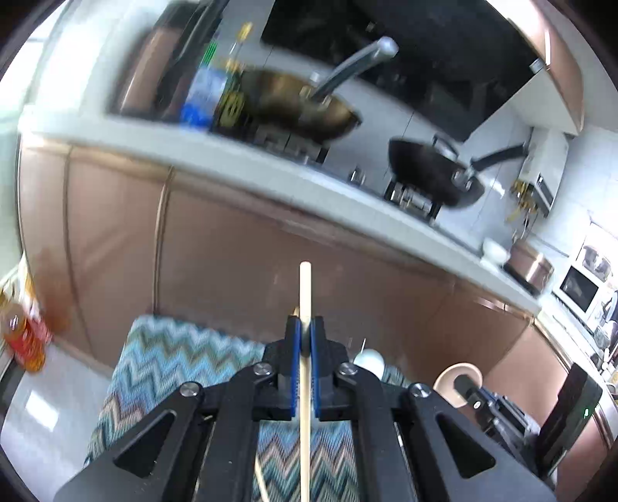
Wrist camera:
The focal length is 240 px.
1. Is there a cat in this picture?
No, there is no cat in the picture.
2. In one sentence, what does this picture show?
It shows a tilted, wide-angle view of a kitchen with pans on the stove, glossy brown cabinets and a zigzag-patterned cloth, with a black and blue gripper in the foreground.
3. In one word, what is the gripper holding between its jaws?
Stick
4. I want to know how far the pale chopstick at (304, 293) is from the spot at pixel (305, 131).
49.9 centimetres.
